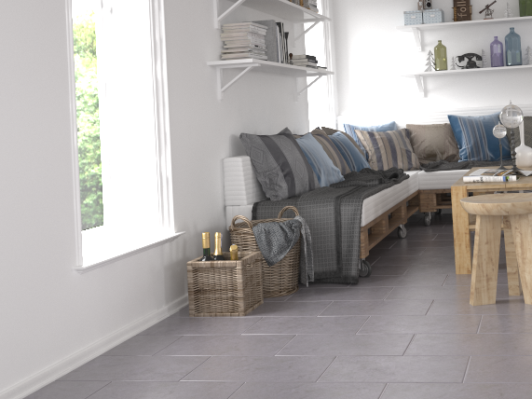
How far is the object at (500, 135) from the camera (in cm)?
563.9
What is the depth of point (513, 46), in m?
7.02
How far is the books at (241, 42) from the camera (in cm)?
497.2
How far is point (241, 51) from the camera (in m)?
4.95
